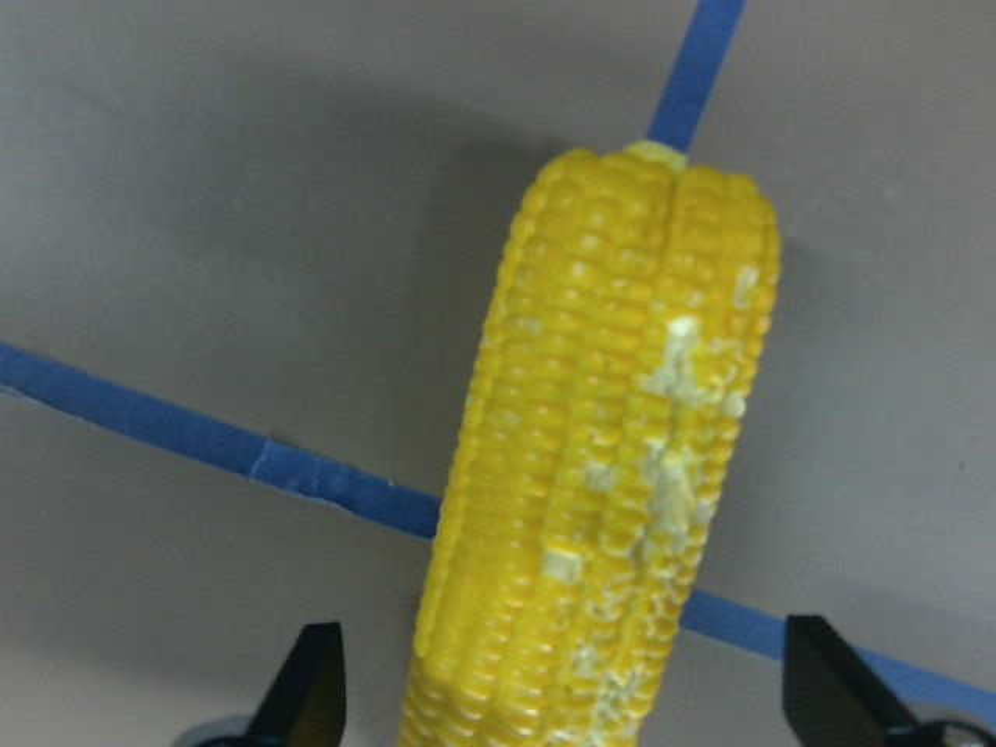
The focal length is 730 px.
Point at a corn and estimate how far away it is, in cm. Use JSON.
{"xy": [634, 299], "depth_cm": 12.1}
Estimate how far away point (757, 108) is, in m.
0.171
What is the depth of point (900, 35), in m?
0.172
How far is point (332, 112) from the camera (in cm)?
16.3
